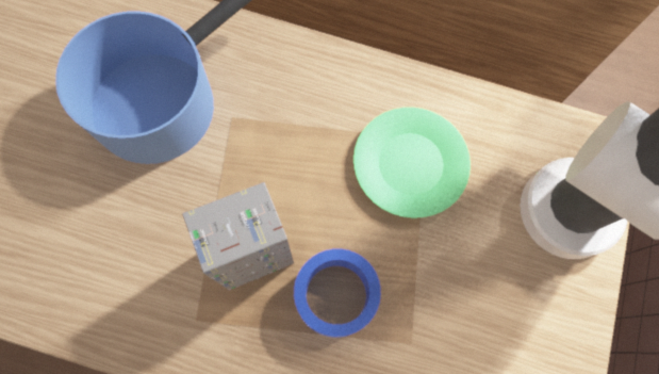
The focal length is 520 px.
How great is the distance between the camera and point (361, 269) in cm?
61.8

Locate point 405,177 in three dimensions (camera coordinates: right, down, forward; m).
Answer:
(0.102, -0.013, 0.700)

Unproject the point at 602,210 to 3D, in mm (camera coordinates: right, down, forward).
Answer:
(303, 26, 568)

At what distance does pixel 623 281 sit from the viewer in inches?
35.58

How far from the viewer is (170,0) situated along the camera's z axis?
78.0 cm

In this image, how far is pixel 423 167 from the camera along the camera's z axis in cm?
70.5

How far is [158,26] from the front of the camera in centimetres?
68.1

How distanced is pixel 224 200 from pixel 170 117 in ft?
0.806

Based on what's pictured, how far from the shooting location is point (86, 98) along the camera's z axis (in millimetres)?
706

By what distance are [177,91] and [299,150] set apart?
19.0cm

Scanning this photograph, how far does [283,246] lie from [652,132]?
14.60 inches

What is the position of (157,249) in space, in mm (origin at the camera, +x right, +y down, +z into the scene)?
(-220, 80, 669)

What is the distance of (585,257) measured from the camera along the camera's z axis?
663 mm

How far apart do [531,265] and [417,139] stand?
0.227 m

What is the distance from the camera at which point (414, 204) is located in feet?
2.239

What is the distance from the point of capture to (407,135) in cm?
71.9
